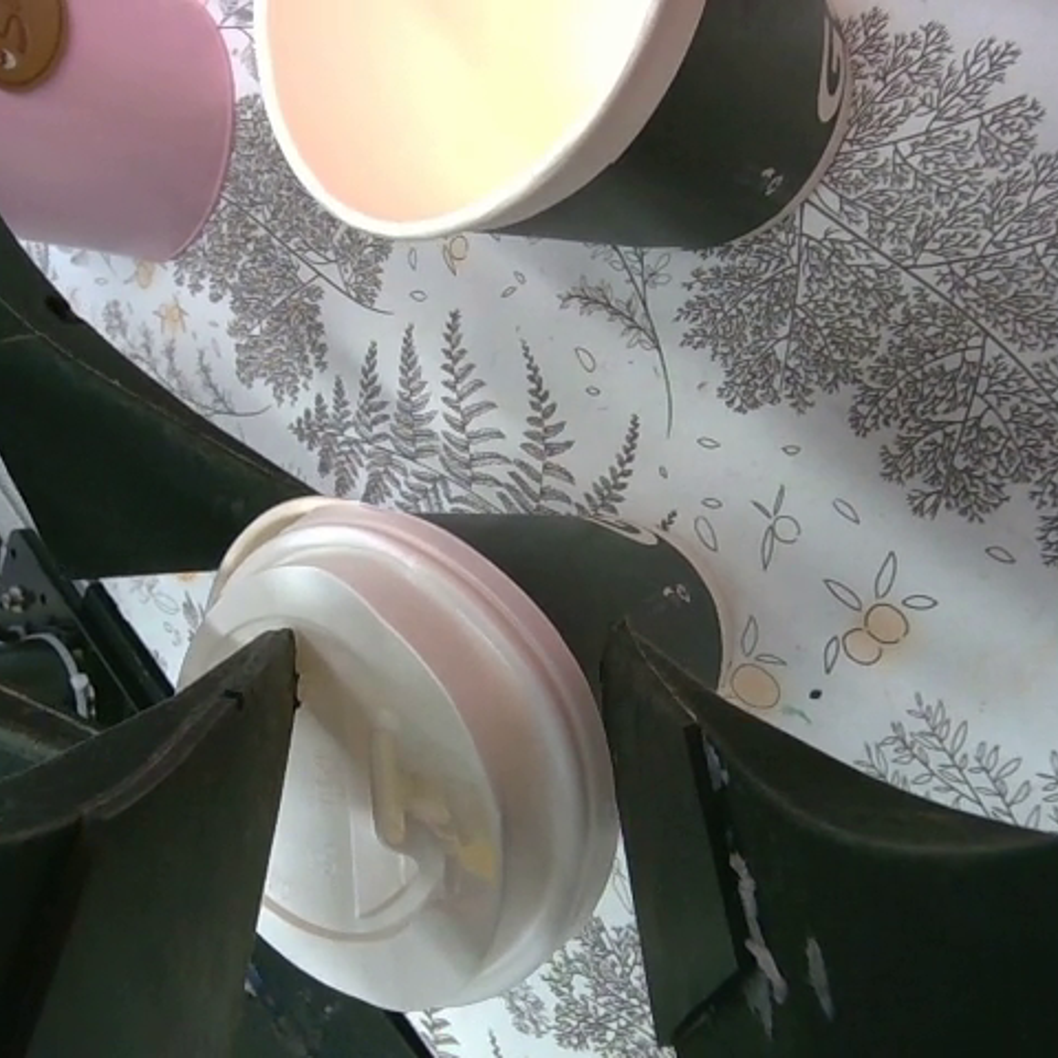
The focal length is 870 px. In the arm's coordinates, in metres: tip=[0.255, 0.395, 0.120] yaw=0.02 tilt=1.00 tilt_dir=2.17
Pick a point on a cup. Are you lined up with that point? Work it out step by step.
Cup: at (635, 122)
Spot straight below the gripper: (448, 649)
Offset right in the picture ≈ 0.033 m
Offset up in the picture ≈ 0.080 m
Picture right, in the arm's axes = (cos(yaw), sin(yaw)) = (cos(0.02), sin(0.02)) = (1.000, 0.020)
Picture up, in the arm's axes = (-sin(yaw), cos(yaw)) = (-0.020, 1.000)
Move = offset right * picture right + offset up * picture up = 0.033 * (1.000, 0.020) + 0.080 * (-0.020, 1.000) = (0.031, 0.081) m
Goal = tip + move = (0.255, 0.395) + (0.031, 0.081) = (0.286, 0.476) m
Distance to move = sqrt(0.031^2 + 0.081^2) = 0.087 m
Lined up (within 0.02 m)? 0.087 >= 0.02, so no
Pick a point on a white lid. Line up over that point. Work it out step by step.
White lid: at (448, 827)
Spot straight below the gripper: (448, 649)
Offset right in the picture ≈ 0.009 m
Offset up in the picture ≈ -0.025 m
Picture right, in the arm's axes = (cos(yaw), sin(yaw)) = (cos(0.02), sin(0.02)) = (1.000, 0.020)
Picture up, in the arm's axes = (-sin(yaw), cos(yaw)) = (-0.020, 1.000)
Move = offset right * picture right + offset up * picture up = 0.009 * (1.000, 0.020) + (-0.025) * (-0.020, 1.000) = (0.009, -0.025) m
Goal = tip + move = (0.255, 0.395) + (0.009, -0.025) = (0.264, 0.370) m
Distance to move = sqrt(0.009^2 + (-0.025)^2) = 0.027 m
Lined up to begin with (within 0.02 m)? 0.027 >= 0.02, so no
